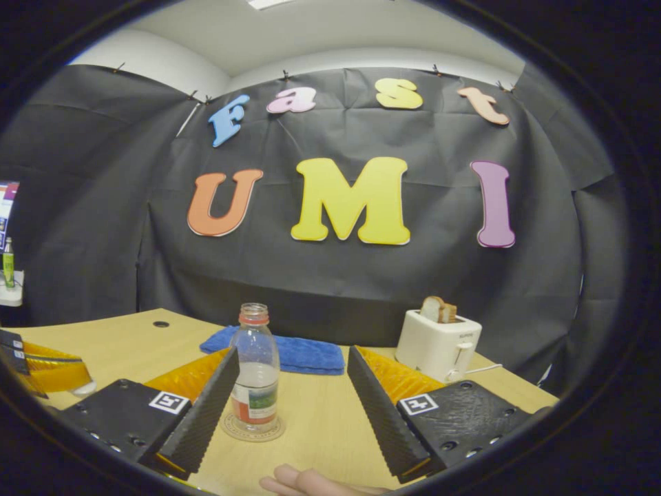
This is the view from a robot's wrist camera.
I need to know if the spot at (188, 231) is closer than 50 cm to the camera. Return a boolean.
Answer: False
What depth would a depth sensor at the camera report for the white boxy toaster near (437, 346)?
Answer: 35.9 cm
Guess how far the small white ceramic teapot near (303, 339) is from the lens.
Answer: This photo doesn't show any small white ceramic teapot.
